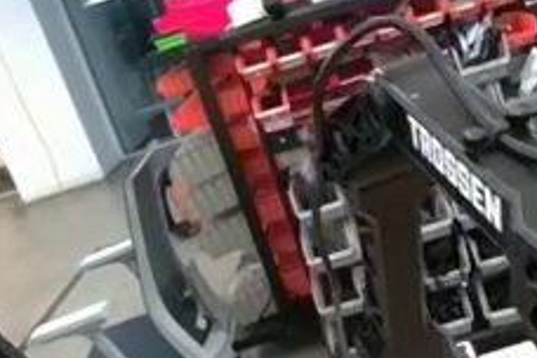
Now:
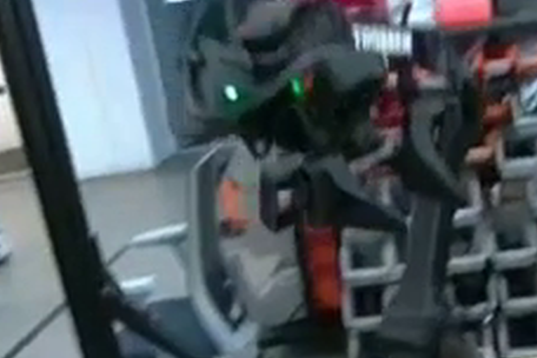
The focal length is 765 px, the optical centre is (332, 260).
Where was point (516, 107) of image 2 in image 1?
[458, 58]
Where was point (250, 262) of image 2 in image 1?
[209, 265]
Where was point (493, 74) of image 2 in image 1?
[428, 26]
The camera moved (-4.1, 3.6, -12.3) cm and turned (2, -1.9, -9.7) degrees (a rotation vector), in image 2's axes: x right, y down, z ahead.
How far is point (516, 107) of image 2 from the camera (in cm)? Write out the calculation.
Match in image 1: (458, 58)
Lens distortion: small
With the camera's turn undone = (458, 58) rotated by (-2, 1.9, 9.7) degrees = (513, 111)
Parallax in y = 111 - 107 = 4 px, too small to triangulate
Depth by eye ~ 227.3 cm
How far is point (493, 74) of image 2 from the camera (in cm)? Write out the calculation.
Match in image 1: (428, 26)
Lens distortion: small
With the camera's turn undone = (428, 26) rotated by (-2, 1.9, 9.7) degrees = (488, 75)
Parallax in x = 488 - 493 = -5 px, too small to triangulate
Depth by eye ~ 227.6 cm
